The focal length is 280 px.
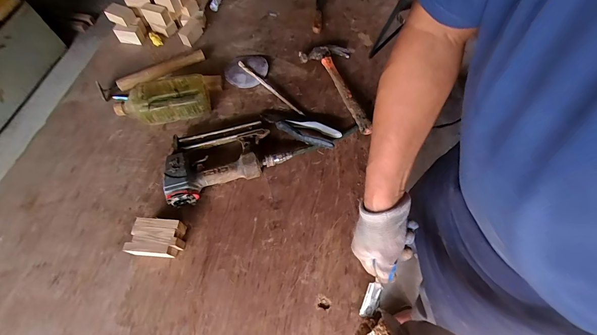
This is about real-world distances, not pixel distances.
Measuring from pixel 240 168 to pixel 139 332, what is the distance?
1.100 ft

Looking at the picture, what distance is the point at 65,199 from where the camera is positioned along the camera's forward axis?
1.932 feet

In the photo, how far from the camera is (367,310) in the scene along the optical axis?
0.47 metres

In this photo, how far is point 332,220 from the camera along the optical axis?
1.862 ft

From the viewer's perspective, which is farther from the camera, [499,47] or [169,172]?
[169,172]

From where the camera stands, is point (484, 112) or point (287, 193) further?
point (287, 193)

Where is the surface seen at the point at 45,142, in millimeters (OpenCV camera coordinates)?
(-592, -60, 660)

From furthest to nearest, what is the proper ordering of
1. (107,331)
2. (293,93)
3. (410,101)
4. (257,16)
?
(257,16) > (293,93) > (107,331) > (410,101)

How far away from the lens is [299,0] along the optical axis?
87.2 centimetres

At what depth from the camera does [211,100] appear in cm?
70.5

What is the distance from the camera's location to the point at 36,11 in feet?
5.20

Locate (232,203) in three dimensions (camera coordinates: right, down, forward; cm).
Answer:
(-13.8, 7.4, 59.1)

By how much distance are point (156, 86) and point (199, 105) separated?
0.385 feet

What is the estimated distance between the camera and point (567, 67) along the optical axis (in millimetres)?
171

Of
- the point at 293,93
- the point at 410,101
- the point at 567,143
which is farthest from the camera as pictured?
the point at 293,93

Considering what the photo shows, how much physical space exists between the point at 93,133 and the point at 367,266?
670 millimetres

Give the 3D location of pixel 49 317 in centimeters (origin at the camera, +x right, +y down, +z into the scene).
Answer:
(-43.8, 26.4, 49.8)

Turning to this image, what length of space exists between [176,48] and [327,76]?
1.425 feet

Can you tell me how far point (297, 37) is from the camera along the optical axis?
2.657 feet

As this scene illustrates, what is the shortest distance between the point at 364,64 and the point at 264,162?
1.288ft

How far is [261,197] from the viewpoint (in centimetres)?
59.8

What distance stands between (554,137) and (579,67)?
43mm

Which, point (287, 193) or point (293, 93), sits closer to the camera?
point (287, 193)
